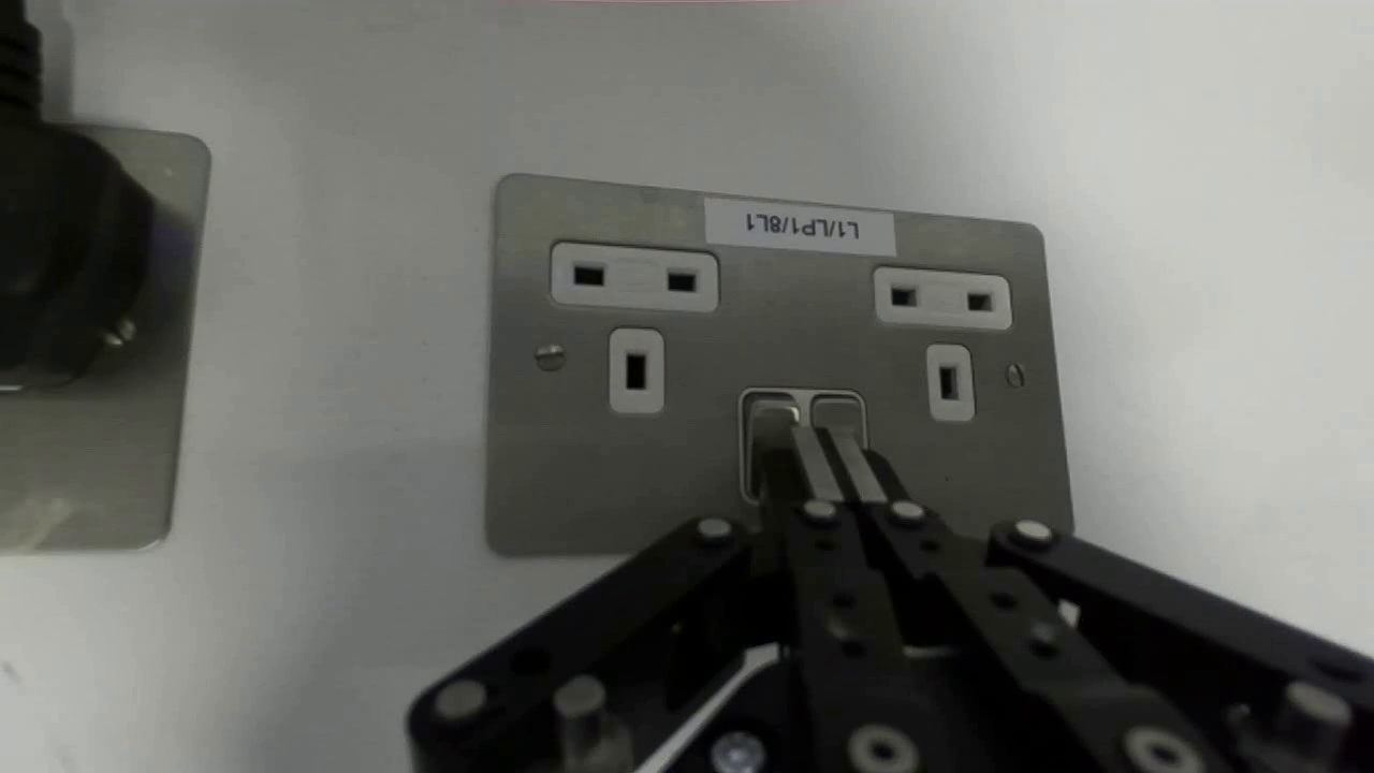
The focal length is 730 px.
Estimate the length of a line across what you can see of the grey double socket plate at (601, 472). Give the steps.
Physical span: about 14.5 cm
Edge pixels: (488, 365), (1056, 365)
Span in the image = 1056 - 488 = 568 px
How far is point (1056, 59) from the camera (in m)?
0.215
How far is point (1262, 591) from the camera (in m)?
0.198
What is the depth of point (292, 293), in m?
0.154
